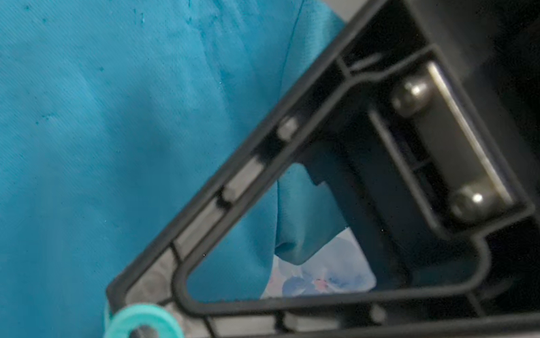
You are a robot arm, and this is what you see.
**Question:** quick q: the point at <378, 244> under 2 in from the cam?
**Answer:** nope

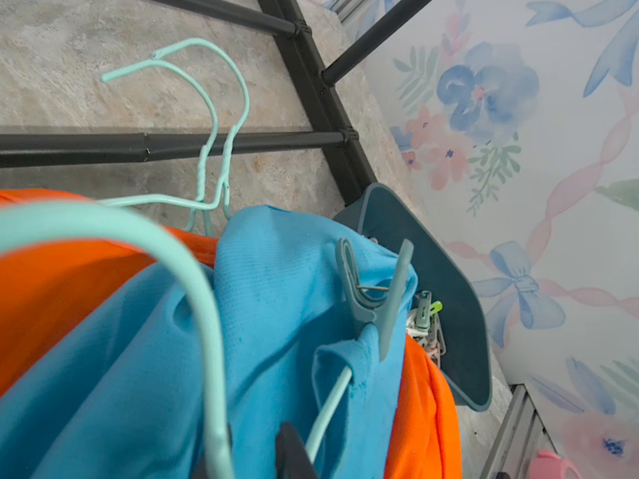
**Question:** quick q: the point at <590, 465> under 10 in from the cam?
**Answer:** nope

